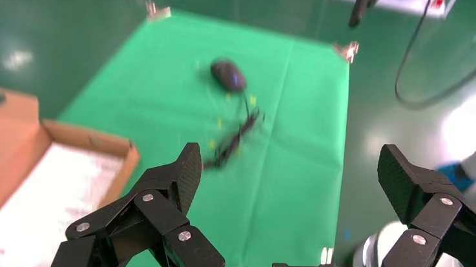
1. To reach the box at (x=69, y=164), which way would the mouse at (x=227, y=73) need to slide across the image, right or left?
Left.
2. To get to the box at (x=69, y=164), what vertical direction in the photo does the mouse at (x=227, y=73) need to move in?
Down.
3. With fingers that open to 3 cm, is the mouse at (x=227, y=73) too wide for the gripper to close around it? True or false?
True.
